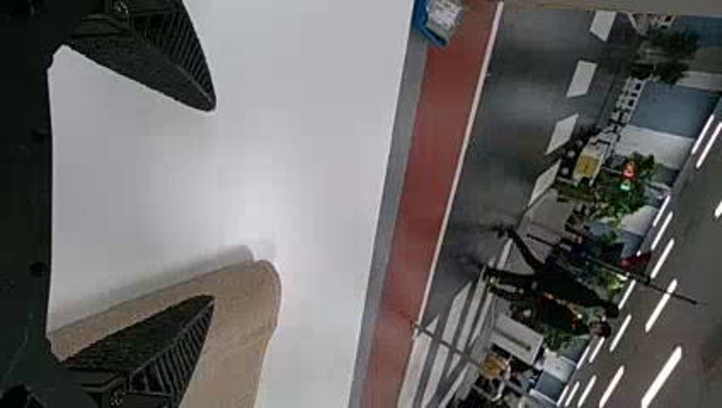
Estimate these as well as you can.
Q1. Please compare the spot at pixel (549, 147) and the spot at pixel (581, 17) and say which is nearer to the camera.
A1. The spot at pixel (581, 17).

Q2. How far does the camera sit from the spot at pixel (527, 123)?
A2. ~4.27 metres.

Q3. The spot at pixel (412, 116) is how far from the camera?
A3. ~2.16 metres.

